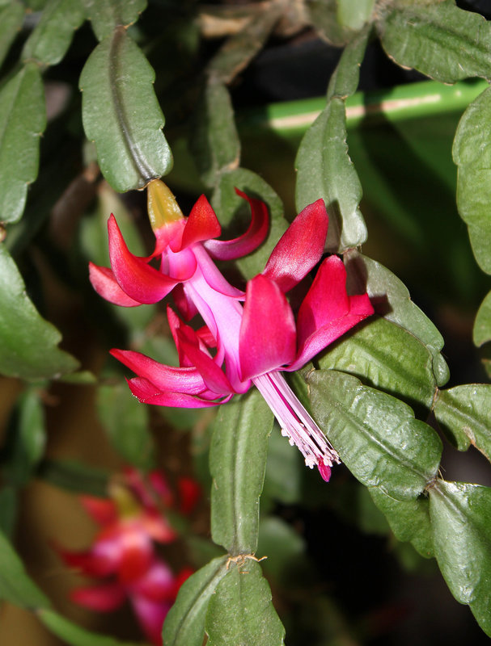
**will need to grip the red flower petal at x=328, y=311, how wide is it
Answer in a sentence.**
My estimate is 1.2 cm.

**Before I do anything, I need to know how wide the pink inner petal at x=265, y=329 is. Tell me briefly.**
Approximately 1.1 cm.

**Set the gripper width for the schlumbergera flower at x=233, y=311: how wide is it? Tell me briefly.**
roughly 5.7 cm

